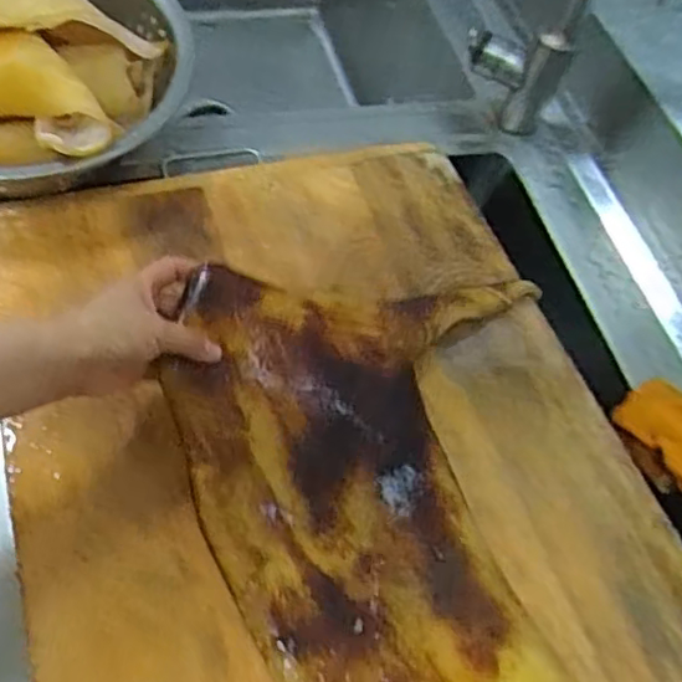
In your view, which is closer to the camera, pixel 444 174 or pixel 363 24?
pixel 444 174

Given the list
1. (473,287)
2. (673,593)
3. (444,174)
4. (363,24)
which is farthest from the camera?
(363,24)

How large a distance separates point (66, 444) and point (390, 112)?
0.492 m

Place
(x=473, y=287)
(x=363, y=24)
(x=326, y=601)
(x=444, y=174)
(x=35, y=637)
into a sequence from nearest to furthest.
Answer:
(x=35, y=637) < (x=326, y=601) < (x=473, y=287) < (x=444, y=174) < (x=363, y=24)

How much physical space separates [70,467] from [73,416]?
3.8 cm

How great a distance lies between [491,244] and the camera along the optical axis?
0.683 metres

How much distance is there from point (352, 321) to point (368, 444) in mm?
96

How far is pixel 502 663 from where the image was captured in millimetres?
481

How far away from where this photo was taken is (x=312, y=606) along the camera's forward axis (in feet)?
1.532

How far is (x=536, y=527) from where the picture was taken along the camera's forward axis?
54.2 cm

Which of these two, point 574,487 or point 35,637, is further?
point 574,487

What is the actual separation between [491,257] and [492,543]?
0.260 m

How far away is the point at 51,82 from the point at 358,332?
0.318 metres

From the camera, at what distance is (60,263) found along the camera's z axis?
57.8 centimetres

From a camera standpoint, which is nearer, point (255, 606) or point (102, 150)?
point (255, 606)

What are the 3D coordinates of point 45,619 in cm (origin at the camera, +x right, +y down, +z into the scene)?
(-18.6, 17.6, 43.2)

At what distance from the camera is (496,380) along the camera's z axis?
597mm

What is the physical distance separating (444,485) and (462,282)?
7.46 inches

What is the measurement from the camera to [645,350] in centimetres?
68.2

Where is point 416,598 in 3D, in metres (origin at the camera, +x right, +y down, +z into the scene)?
(0.046, 0.167, 0.490)

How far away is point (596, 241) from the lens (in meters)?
0.728

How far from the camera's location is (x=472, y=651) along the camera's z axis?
1.573ft

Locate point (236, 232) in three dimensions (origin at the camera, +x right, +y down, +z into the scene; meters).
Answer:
(-0.094, -0.096, 0.629)
